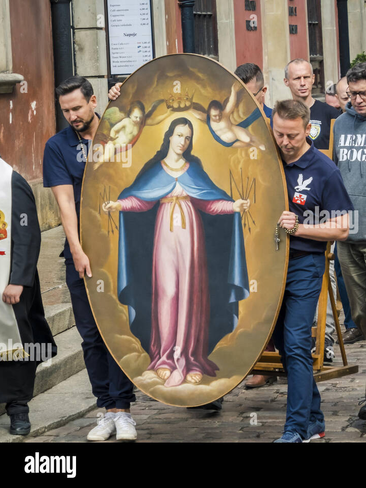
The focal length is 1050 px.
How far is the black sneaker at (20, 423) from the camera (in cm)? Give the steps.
Edge pixels: (20, 413), (20, 436)
Actual size across the view ≈ 13.7 cm
Apparent size = 436 - 413 = 23 px
Distance from the camera = focal length · actual size / apparent size = 1050 · 13.7 / 23 = 625.4 cm
